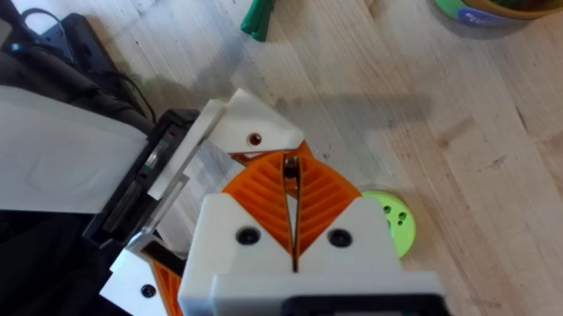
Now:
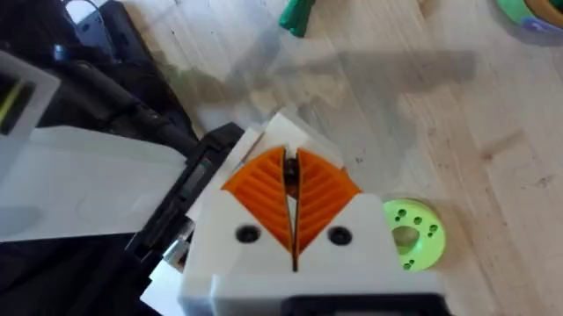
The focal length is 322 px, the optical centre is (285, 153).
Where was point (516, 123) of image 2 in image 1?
[466, 110]
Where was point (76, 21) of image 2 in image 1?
[36, 33]
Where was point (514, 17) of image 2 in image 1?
[450, 13]
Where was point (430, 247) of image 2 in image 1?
[401, 236]
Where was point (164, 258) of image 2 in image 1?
[126, 247]
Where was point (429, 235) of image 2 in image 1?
[399, 223]
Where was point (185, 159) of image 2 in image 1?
[146, 136]
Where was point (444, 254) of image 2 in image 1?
[415, 241]
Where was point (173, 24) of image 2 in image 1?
[137, 34]
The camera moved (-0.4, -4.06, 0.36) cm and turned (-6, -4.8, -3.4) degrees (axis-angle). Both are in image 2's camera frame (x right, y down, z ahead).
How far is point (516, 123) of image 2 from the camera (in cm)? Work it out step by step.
In image 1: (466, 110)
Lens distortion: small
Corrected for the turn = (466, 110) rotated by (6, 4.8, 3.4) degrees = (511, 84)
Parallax in y = 84 − 123 = -39 px
Pixels from centre = 84 − 153 = -69 px
Depth = (focal length × move down − pixels from centre × move ahead) / parallax = (322 × (-4.06) − (-69) × 0.36) / (-39) = (-1307.32 − (-24.84)) / (-39) = -1282.48 / (-39) = 32.9 cm
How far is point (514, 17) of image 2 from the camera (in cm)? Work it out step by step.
In image 1: (450, 13)
Lens distortion: small
Corrected for the turn = (450, 13) rotated by (6, 4.8, 3.4) degrees = (506, -26)
Parallax in y = -26 − 17 = -43 px
Pixels from centre = -26 − 153 = -179 px
Depth = (focal length × move down − pixels from centre × move ahead) / parallax = (322 × (-4.06) − (-179) × 0.36) / (-43) = (-1307.32 − (-64.44)) / (-43) = -1242.88 / (-43) = 28.9 cm
